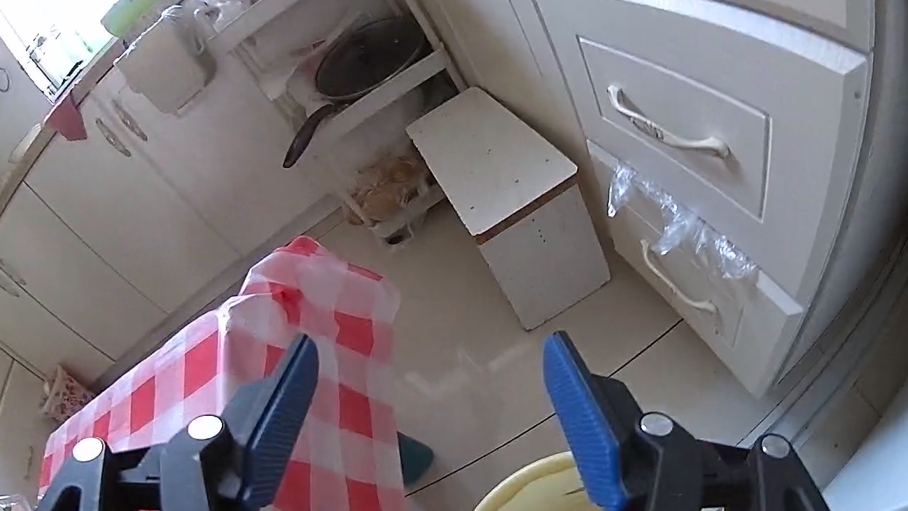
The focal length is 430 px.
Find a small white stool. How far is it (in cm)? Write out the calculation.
Location: (507, 181)
Edge pixels: (467, 228), (575, 164)
Size in the image = √((575 − 467)² + (228 − 164)²) = 126 px
Real size ≈ 16.8 cm
Distance from the camera = focal length × real size ÷ size in the image = 430 × 16.8 ÷ 126 = 57.3 cm
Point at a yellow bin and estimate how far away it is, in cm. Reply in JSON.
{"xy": [542, 491], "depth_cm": 34.5}
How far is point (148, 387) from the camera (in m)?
0.374
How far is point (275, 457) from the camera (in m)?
0.079
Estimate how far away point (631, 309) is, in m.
0.639
